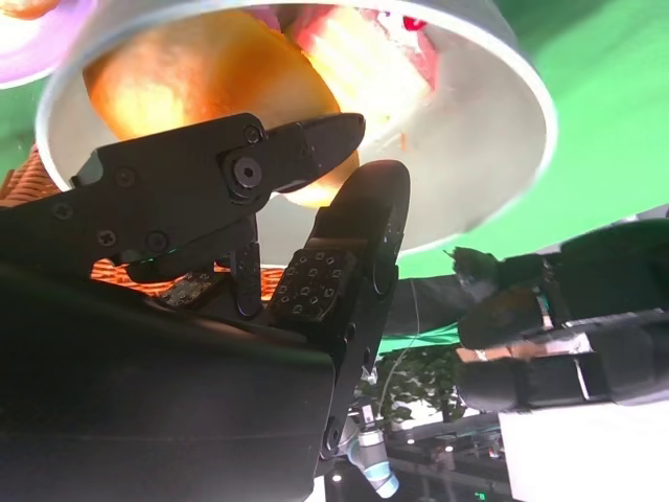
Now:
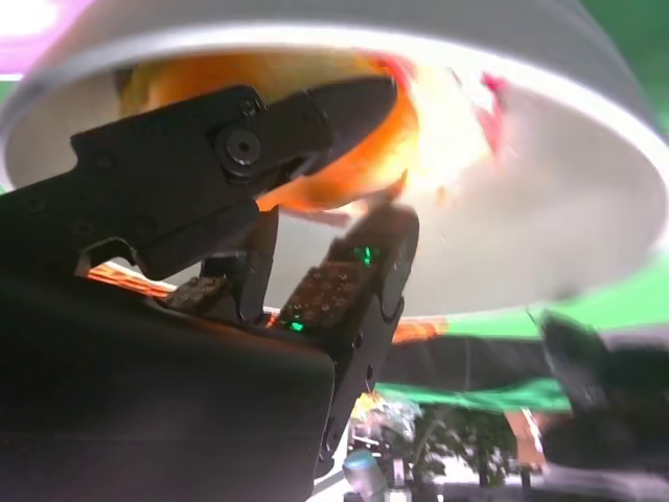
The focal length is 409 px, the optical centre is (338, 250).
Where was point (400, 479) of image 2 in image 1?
[371, 421]
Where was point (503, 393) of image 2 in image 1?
[451, 329]
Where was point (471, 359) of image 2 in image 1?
[418, 301]
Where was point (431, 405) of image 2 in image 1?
[390, 352]
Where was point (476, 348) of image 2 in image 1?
[422, 293]
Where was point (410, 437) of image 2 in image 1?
[373, 380]
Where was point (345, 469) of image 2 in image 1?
hidden
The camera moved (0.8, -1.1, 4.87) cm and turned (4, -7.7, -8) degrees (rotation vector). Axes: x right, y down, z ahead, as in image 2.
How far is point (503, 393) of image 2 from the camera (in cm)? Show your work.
Same point in image 1: (451, 329)
Lens distortion: small
Corrected for the turn = (451, 329) rotated by (-4, 7.7, 8) degrees = (500, 384)
Parallax in y = 384 - 393 = -9 px, too small to triangulate
Depth ≈ 99.4 cm
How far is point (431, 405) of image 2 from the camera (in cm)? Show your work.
Same point in image 1: (390, 352)
Lens distortion: small
Corrected for the turn = (390, 352) rotated by (-4, 7.7, 8) degrees = (431, 396)
Parallax in y = 396 - 405 = -9 px, too small to triangulate
Depth ≈ 104.5 cm
